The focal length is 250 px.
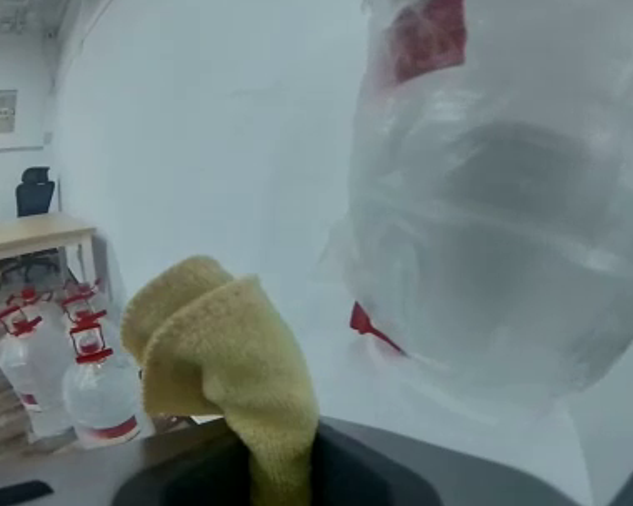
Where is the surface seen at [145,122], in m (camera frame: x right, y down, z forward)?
(-0.535, -0.451, 0.682)

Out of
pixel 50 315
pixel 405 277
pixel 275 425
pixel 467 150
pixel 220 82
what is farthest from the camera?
pixel 50 315

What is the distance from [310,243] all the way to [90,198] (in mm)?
1351

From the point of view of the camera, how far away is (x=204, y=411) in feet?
0.258

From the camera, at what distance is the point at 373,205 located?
0.537 ft

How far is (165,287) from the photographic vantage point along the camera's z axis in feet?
0.260

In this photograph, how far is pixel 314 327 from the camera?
436 millimetres

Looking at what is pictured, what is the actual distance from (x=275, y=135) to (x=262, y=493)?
1.607 ft

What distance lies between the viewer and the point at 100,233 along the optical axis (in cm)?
98.7

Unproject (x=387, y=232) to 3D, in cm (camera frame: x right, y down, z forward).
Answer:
(4.4, -1.3, 15.7)

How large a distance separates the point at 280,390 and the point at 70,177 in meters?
2.141

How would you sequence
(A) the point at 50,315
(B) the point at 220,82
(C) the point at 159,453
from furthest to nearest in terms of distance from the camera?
1. (A) the point at 50,315
2. (B) the point at 220,82
3. (C) the point at 159,453

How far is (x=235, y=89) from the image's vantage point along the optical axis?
1.589 ft

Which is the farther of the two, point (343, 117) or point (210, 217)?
point (210, 217)

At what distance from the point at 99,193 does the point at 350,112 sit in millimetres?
1236

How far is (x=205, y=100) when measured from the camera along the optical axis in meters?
0.534

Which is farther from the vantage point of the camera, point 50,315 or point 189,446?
point 50,315

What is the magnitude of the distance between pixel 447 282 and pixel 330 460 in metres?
0.108

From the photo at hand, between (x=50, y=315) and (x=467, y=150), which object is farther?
(x=50, y=315)

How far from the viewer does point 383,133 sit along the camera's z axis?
0.152 meters

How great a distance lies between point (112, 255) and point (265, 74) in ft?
3.337

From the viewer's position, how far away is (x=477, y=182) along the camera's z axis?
11.4 cm

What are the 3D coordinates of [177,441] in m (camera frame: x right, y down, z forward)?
(-0.044, 0.060, 0.058)
